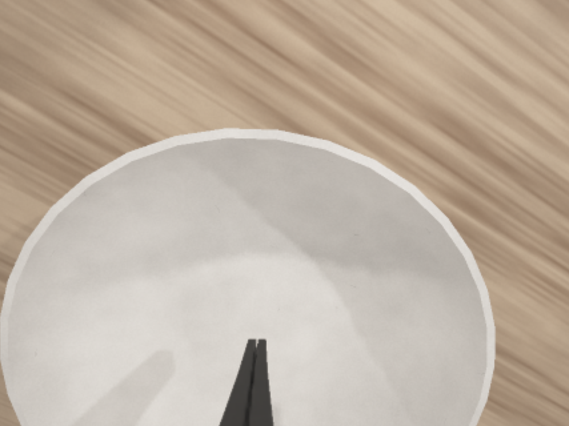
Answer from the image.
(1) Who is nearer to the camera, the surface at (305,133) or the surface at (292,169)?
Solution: surface at (292,169)
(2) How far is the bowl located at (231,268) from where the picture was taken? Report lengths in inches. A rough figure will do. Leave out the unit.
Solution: 7
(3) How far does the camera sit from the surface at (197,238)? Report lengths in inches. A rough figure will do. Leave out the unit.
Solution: 6
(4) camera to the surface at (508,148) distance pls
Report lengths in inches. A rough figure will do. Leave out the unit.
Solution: 6
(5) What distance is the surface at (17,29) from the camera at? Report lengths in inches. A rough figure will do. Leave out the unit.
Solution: 6
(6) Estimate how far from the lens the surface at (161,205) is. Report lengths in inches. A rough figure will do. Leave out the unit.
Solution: 6
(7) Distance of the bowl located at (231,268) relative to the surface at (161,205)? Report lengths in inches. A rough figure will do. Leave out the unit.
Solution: 2
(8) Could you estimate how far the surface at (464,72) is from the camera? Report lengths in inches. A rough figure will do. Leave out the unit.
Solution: 6
